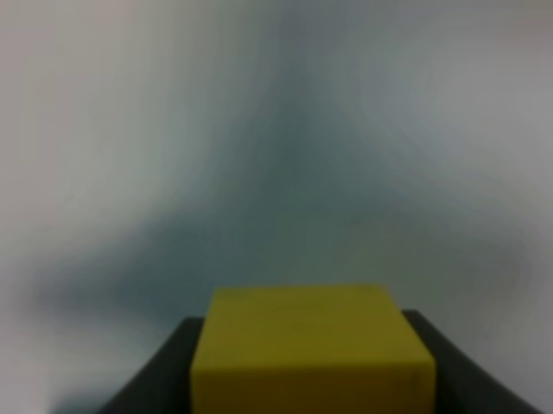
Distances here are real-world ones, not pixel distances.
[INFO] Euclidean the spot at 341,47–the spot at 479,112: 48 millimeters
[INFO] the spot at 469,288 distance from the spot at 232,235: 78 millimeters
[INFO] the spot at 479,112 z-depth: 165 millimeters
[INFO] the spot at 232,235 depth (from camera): 161 millimeters
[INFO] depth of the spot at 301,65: 157 millimeters
